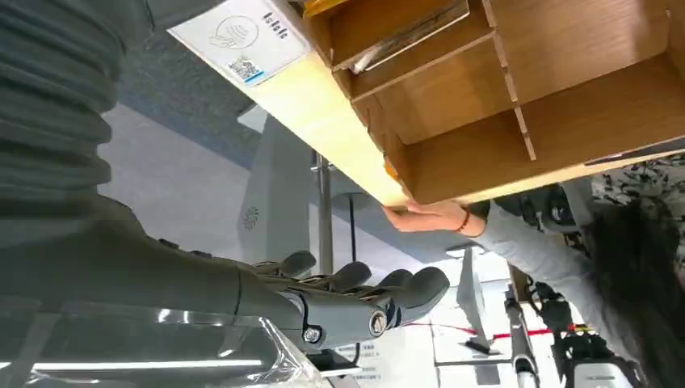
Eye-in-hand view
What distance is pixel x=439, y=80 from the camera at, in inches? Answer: Pixel x=439, y=80 sits about 10.5 in away.
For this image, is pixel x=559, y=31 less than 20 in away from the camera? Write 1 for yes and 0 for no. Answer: 1
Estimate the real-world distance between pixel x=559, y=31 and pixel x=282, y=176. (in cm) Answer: ~111.6 cm
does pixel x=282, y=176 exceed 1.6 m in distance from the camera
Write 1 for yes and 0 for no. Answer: 0
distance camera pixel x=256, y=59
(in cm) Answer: Roughly 27.9 cm from the viewpoint.
